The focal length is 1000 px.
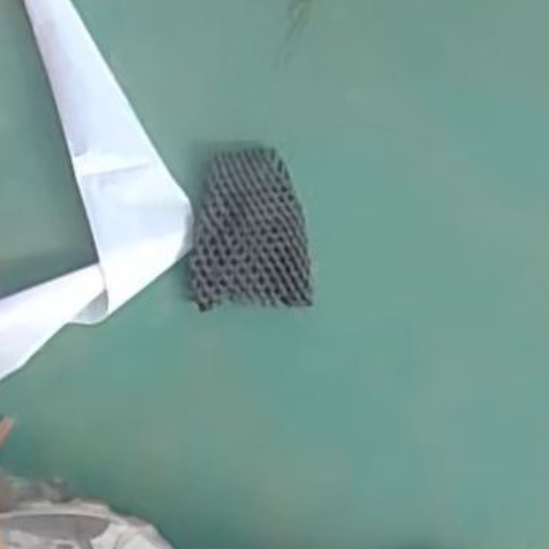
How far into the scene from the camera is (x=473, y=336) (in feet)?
2.35

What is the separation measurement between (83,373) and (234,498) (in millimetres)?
140

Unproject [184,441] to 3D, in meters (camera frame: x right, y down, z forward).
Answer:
(-0.064, 0.120, 0.733)

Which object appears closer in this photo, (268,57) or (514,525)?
(514,525)

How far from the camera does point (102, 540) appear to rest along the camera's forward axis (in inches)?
26.51

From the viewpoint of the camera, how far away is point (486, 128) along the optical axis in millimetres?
724

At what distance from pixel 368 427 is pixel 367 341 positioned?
0.205 feet

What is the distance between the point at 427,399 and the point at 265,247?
16.1cm

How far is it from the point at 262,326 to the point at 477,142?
0.21 meters

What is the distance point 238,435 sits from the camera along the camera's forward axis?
0.73 metres

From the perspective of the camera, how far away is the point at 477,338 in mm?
717

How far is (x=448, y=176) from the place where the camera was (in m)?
0.72

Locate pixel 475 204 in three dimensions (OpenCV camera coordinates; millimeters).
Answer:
(146, -51, 716)

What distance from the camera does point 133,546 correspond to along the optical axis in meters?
0.68

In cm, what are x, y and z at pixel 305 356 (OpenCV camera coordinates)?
(2.3, 5.9, 73.0)

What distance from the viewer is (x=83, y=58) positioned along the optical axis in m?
0.74

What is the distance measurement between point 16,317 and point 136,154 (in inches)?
5.62

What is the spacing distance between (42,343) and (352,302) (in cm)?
22.1

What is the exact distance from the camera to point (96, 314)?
73.4 cm
